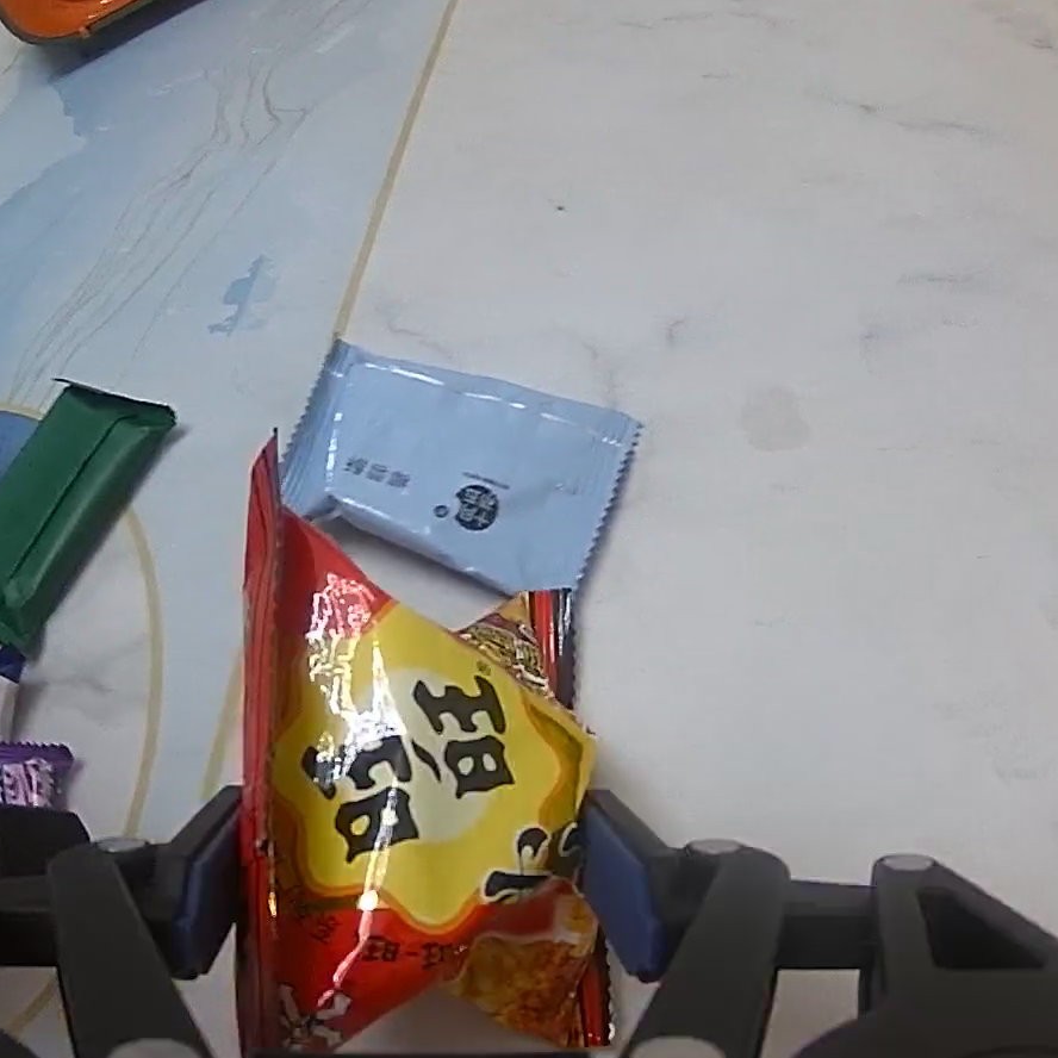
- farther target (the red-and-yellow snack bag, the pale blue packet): the pale blue packet
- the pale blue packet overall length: 84 millimeters
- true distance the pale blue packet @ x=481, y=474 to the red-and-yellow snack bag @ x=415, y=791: 118 millimeters
